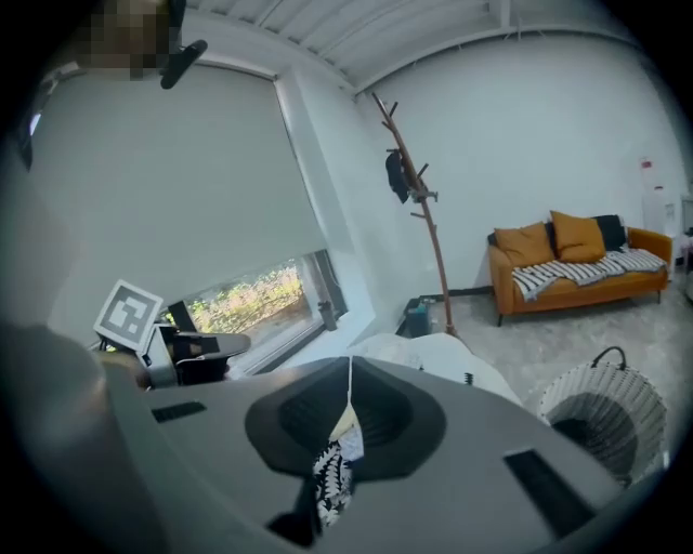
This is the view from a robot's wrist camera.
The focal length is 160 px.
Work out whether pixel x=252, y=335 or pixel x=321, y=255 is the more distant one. pixel x=321, y=255
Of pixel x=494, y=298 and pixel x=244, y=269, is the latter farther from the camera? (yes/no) no
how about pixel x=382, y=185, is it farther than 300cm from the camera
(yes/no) no
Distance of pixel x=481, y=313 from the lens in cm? 121cm
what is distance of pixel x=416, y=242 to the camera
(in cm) 169cm
